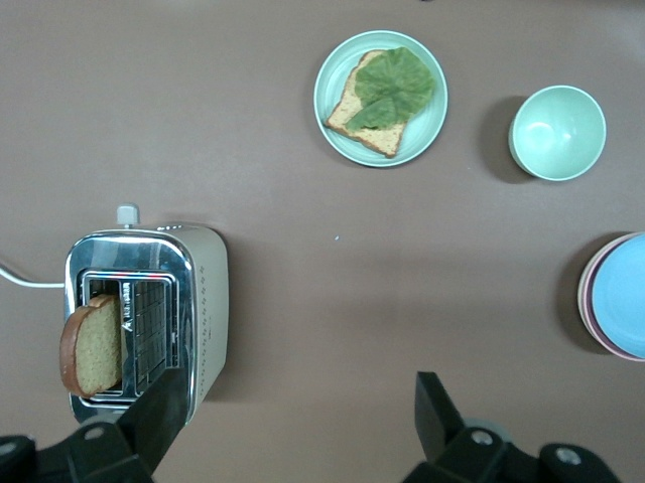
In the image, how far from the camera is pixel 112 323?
0.453 metres

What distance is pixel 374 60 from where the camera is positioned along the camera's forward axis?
1.867ft

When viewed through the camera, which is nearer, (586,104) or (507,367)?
(586,104)

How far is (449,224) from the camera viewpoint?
616 mm

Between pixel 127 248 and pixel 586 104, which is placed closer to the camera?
pixel 127 248

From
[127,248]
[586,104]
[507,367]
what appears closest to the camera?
[127,248]

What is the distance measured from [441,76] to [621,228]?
1.235 ft

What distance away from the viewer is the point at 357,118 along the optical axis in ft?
1.880

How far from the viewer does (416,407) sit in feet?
0.488

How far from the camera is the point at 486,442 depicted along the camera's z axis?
0.335 ft

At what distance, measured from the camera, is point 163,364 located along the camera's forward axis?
19.49 inches

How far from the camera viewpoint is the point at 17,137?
0.598 meters

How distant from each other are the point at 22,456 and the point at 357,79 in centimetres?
57.2

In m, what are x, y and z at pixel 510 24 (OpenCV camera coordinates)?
(0.281, -0.337, 0.589)

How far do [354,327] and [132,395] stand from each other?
1.072 feet

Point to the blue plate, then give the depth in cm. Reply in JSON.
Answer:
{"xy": [625, 297], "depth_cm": 58.9}

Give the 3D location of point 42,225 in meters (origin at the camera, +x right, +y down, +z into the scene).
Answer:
(-0.446, -0.032, 0.610)

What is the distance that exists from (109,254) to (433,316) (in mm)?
472
